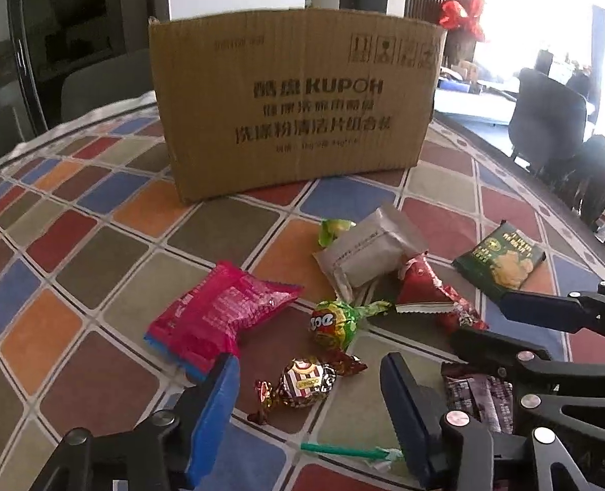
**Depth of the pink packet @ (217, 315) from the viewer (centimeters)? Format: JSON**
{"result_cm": 14}

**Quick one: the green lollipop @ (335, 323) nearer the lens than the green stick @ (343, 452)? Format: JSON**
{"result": false}

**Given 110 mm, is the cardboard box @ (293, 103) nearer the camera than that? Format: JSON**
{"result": false}

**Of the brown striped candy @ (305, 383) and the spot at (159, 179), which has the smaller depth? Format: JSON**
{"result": "brown striped candy @ (305, 383)"}

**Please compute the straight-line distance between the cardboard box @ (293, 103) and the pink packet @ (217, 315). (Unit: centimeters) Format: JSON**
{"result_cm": 16}

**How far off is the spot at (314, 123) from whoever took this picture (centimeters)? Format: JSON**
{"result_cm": 23}

